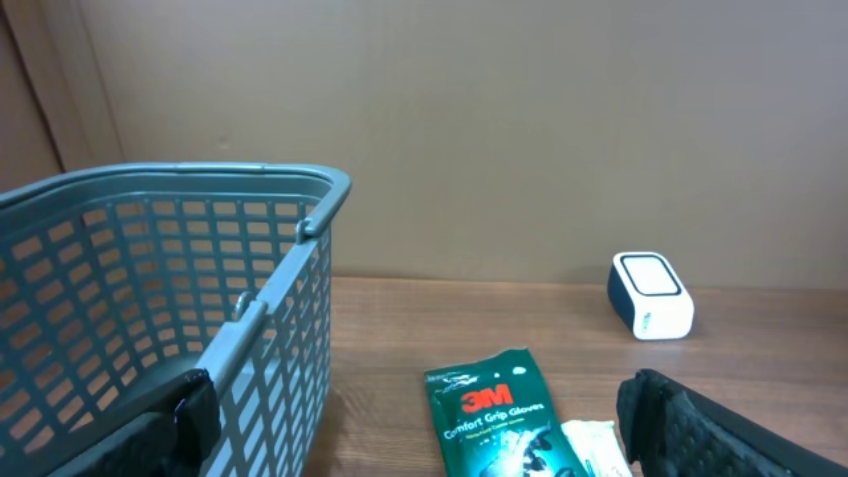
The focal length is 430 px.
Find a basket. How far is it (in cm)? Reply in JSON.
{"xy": [149, 247], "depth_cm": 51.2}
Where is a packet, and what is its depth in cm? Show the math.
Position in the image: (501, 437)
Opposite edges: (439, 441), (554, 411)
Size in the image = √((554 − 439)² + (441 − 411)²) = 119 px
True size ≈ 12.6 cm
Depth = focal length × true size / size in the image = 430 × 12.6 / 119 = 45.5 cm
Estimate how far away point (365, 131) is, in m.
0.685
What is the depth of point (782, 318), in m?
0.676
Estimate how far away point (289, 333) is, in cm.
30.3
